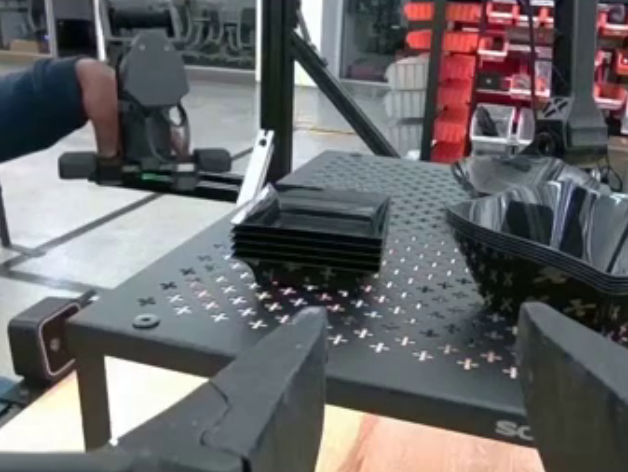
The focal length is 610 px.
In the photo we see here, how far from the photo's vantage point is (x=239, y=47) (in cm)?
510.9

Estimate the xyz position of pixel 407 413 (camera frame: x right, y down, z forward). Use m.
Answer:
(0.031, 0.058, 0.198)

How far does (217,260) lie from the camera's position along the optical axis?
28.7cm

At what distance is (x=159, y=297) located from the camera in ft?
0.825

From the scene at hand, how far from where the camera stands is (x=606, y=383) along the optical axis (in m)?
0.070

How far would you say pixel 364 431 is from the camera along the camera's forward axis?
0.407 m

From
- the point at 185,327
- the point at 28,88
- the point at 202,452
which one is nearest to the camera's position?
the point at 202,452

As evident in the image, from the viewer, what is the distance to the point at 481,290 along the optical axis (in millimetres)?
247

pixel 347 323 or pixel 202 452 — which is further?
pixel 347 323

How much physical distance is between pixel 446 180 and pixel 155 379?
25.9 cm

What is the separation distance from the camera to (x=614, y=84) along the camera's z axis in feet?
7.207

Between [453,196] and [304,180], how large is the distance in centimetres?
10.2

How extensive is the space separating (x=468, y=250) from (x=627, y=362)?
167 millimetres

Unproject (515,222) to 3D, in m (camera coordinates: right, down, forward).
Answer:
(0.093, -0.006, 0.273)

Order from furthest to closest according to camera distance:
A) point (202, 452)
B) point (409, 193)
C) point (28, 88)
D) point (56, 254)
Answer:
point (56, 254), point (28, 88), point (409, 193), point (202, 452)

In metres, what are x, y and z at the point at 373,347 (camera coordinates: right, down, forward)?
(0.022, 0.041, 0.220)

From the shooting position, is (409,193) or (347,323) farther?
(409,193)

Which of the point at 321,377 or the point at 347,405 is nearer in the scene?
the point at 321,377

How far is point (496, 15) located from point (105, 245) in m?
2.022

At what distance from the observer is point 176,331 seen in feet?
0.748

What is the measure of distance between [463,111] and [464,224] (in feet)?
8.857

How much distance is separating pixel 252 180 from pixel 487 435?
0.615 metres

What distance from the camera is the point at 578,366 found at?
7.6cm
